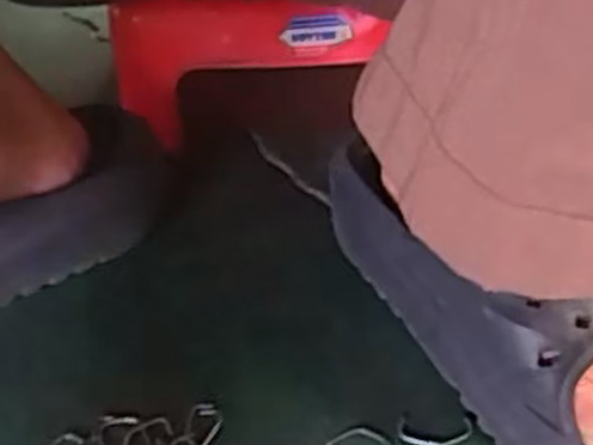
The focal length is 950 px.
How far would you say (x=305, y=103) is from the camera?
1.990 feet

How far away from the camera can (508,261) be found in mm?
212

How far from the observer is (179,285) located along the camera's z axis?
0.521 meters

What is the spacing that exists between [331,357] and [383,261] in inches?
2.19

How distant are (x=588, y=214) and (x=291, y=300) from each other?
0.316 m

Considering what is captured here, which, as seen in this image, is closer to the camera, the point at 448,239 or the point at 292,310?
the point at 448,239

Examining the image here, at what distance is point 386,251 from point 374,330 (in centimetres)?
4.4

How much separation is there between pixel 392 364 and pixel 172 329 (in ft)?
0.383

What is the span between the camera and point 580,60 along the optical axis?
19.2 centimetres

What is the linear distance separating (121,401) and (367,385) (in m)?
0.120

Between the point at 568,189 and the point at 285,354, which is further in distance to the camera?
the point at 285,354

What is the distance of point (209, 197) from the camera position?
1.859ft

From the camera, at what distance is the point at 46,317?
508 millimetres

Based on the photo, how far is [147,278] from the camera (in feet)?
1.717

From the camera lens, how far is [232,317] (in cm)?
50.6

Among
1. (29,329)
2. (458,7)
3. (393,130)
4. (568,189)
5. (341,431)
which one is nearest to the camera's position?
(568,189)

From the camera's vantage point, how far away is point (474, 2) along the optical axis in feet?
0.711

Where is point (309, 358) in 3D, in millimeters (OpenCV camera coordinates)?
(6, 70, 484)

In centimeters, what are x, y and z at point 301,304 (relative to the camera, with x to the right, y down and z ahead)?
(0.3, 4.4, 50.9)

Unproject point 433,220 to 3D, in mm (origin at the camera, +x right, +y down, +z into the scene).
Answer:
(33, 0, 227)

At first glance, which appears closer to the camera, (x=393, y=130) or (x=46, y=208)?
(x=393, y=130)

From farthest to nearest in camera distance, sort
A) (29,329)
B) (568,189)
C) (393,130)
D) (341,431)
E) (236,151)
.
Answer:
(236,151)
(29,329)
(341,431)
(393,130)
(568,189)

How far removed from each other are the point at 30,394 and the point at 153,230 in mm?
118
